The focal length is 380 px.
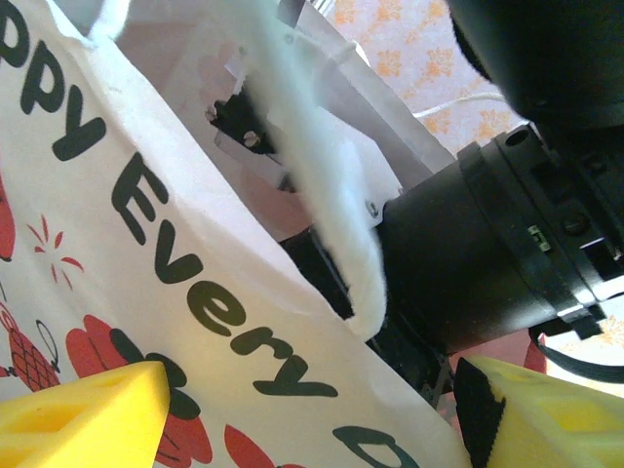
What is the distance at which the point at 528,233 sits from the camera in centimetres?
9.6

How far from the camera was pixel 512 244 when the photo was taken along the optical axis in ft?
0.319

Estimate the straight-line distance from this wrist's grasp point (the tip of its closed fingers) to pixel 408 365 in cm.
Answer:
2.9

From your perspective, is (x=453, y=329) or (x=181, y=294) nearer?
(x=181, y=294)

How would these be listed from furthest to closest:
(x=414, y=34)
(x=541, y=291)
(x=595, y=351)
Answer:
(x=414, y=34) > (x=595, y=351) > (x=541, y=291)

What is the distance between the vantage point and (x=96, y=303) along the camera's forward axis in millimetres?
99

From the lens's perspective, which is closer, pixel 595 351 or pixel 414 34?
pixel 595 351

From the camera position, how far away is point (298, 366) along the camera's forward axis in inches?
3.16

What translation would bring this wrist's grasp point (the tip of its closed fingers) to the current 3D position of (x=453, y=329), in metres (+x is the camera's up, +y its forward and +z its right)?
(0.007, 0.018, 0.042)

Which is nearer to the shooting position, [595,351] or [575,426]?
[575,426]

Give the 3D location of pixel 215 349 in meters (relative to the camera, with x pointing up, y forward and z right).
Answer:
(-0.025, 0.085, -0.020)

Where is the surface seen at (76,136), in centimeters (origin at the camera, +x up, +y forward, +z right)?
(2.1, 8.2, -5.0)

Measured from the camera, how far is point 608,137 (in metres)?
0.086

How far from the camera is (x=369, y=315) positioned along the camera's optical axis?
0.074 meters

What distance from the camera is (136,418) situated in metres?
0.077

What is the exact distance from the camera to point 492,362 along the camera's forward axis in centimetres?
8.5

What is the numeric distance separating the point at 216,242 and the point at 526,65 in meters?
0.067

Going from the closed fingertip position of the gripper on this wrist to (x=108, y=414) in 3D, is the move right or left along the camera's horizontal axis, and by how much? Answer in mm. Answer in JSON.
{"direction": "left", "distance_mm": 37}

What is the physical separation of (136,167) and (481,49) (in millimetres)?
72

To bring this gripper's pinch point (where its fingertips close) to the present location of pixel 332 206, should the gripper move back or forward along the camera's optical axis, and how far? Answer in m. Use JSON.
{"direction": "back", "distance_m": 0.022}

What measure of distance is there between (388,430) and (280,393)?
0.95 inches

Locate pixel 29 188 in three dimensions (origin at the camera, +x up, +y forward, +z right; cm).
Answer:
(1.2, 9.5, -6.9)

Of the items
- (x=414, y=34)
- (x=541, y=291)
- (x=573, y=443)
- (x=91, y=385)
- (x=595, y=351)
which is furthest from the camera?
(x=414, y=34)

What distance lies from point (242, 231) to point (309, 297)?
0.019 m

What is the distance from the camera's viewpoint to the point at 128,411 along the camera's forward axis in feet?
0.242

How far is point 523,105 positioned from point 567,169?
0.026 m

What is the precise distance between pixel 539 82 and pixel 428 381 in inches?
3.20
